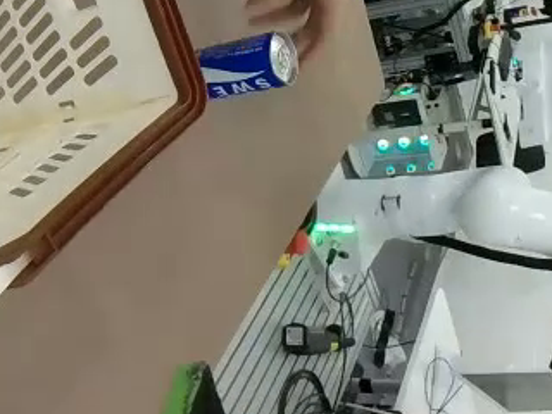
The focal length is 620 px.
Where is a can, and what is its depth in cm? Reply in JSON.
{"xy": [257, 62], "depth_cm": 55.1}
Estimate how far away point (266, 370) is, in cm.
99.5
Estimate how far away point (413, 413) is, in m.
1.314
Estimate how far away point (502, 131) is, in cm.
294.5
